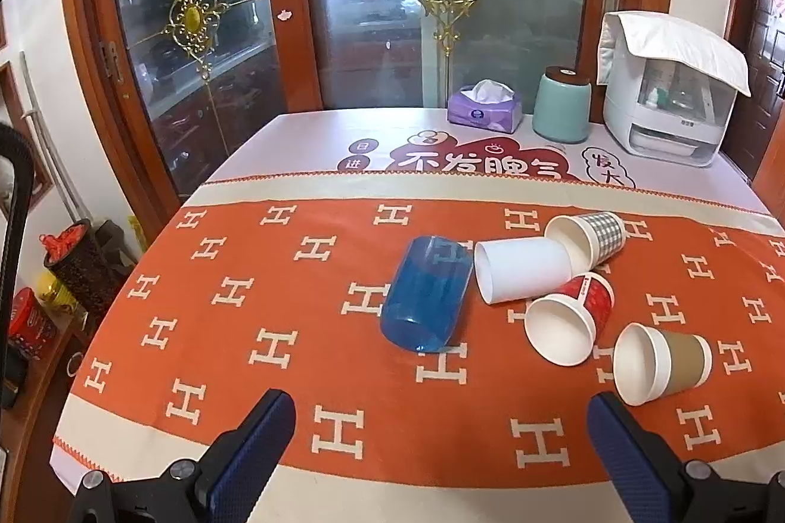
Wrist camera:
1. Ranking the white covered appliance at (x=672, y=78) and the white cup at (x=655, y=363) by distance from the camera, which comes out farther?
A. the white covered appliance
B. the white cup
A. the white covered appliance
